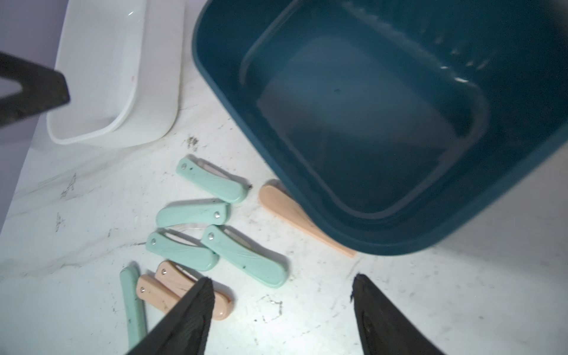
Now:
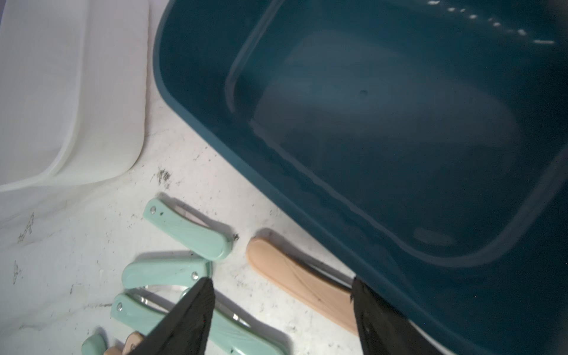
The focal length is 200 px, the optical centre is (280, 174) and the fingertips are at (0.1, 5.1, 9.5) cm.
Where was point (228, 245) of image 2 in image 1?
[244, 192]
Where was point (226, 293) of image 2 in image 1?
[240, 229]
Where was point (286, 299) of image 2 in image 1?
[287, 231]
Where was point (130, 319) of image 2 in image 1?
[162, 250]
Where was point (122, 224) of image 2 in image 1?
[155, 180]
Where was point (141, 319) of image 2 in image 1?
[172, 249]
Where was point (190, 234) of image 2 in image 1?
[213, 184]
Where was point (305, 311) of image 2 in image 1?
[301, 239]
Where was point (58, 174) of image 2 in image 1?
[114, 131]
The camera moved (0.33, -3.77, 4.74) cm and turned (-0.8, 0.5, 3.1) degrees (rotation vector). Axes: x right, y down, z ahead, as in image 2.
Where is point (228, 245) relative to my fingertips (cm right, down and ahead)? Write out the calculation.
In image 1: (244, 192)
Lens distortion: small
Without the rotation = (244, 192) rotated by (0.8, -0.5, -3.1) degrees = (243, 191)
Disparity in y = 191 - 245 = -54 px
Pixels from centre = 191 - 174 = 17 px
Depth = (focal length * move down - pixels from centre * move ahead) / disparity = (200 * (-3.77) - 17 * 4.74) / (-54) = (-754 - 80.58) / (-54) = -834.58 / (-54) = 15.5 cm
Right of the camera ≈ -4.0 cm
Down from the camera ≈ 5.2 cm
Offset = (right, down, depth) - fingertips = (-4.0, 5.2, 15.5) - (0.1, 5.1, 9.5) = (-4.1, 0.1, 6.0) cm
Between the fingers? no
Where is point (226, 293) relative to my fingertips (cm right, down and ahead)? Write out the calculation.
In image 1: (240, 229)
Lens distortion: small
Without the rotation = (240, 229) rotated by (0.8, -0.5, -3.1) degrees = (241, 228)
Disparity in y = 228 - 293 = -65 px
Pixels from centre = 228 - 174 = 54 px
Depth = (focal length * move down - pixels from centre * move ahead) / disparity = (200 * (-3.77) - 54 * 4.74) / (-65) = (-754 - 255.96) / (-65) = -1009.96 / (-65) = 15.5 cm
Right of the camera ≈ -4.2 cm
Down from the camera ≈ 8.6 cm
Offset = (right, down, depth) - fingertips = (-4.2, 8.6, 15.5) - (0.1, 5.1, 9.5) = (-4.3, 3.5, 6.0) cm
Between the fingers? no
